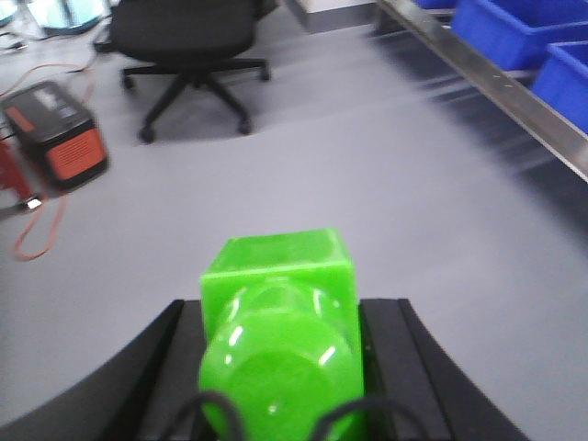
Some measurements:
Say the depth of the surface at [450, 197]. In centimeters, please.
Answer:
161.6 cm
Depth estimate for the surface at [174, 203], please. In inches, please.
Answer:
62.0 in
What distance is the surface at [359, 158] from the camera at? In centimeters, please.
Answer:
174.8 cm
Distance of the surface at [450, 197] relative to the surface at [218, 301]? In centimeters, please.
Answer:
163.6 cm
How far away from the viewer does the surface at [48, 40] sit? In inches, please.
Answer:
90.8 in
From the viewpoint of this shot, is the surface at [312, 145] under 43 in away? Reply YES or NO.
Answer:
NO
